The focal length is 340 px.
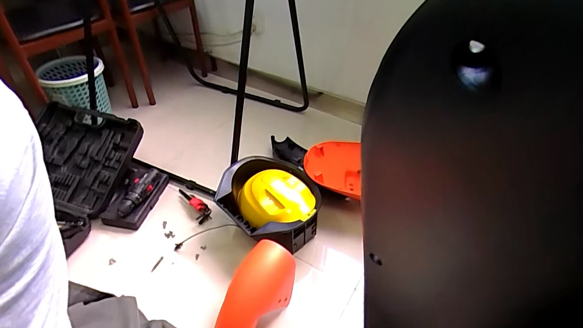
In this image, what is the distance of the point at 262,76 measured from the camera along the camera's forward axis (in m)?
1.632

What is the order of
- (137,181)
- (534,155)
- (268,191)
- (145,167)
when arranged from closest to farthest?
(534,155) → (268,191) → (137,181) → (145,167)

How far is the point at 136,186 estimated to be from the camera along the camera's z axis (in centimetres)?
105.2

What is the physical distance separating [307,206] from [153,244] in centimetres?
46.6

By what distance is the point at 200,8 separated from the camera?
204.1 centimetres

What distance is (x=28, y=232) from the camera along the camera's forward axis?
178 millimetres

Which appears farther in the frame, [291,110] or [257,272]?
[291,110]

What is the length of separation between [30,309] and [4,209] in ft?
0.210

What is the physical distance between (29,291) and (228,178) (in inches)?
32.77

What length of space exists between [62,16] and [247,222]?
1186 mm

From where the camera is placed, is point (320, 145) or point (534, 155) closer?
point (534, 155)

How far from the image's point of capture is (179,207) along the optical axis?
108.8cm

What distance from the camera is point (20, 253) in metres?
0.175

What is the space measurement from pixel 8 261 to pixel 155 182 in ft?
3.258

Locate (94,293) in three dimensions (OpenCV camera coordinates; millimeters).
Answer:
(-222, 146, 382)

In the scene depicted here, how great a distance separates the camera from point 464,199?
266 millimetres

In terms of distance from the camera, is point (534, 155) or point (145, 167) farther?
point (145, 167)

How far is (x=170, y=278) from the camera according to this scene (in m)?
0.939

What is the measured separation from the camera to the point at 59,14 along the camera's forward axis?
4.513 ft

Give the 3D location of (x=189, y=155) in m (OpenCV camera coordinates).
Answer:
(-0.429, -0.037, 1.429)

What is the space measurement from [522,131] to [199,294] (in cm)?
88.8

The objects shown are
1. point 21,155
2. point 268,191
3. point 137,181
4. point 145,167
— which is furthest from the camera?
point 145,167

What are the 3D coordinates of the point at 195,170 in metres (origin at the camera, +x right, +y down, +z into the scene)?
(-0.407, 0.026, 1.437)
